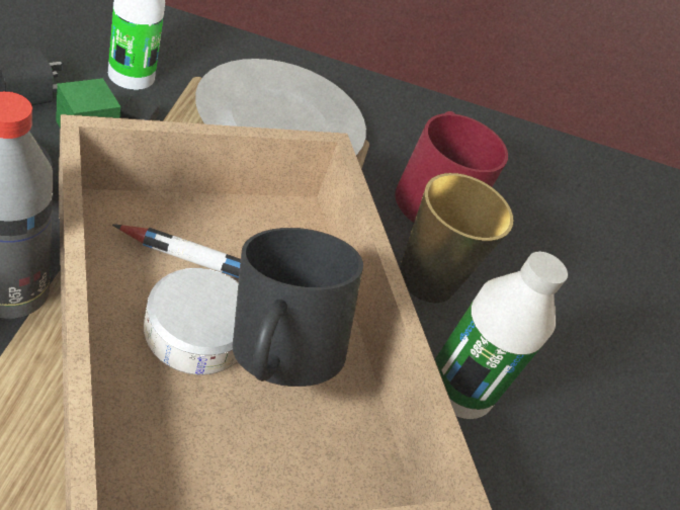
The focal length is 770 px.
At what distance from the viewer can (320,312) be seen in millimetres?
508

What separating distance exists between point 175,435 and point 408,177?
14.34 inches

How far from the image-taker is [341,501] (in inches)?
21.80

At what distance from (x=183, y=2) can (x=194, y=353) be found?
7.138 feet

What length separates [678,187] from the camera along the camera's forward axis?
986 millimetres

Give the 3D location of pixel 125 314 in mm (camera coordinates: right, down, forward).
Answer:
(-171, 47, 607)

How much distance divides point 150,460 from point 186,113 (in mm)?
400

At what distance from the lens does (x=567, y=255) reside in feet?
2.717

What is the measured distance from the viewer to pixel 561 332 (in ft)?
2.446

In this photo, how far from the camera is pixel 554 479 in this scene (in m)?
0.627

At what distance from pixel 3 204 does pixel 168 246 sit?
17.7 centimetres

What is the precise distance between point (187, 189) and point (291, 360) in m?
0.259

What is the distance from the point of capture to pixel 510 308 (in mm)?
562

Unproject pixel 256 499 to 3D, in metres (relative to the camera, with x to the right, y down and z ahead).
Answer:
(-0.059, 0.171, 0.536)

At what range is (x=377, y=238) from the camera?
64.5 centimetres

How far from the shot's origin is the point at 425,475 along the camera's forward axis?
1.823 ft

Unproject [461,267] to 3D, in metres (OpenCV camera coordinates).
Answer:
(0.107, 0.011, 0.677)
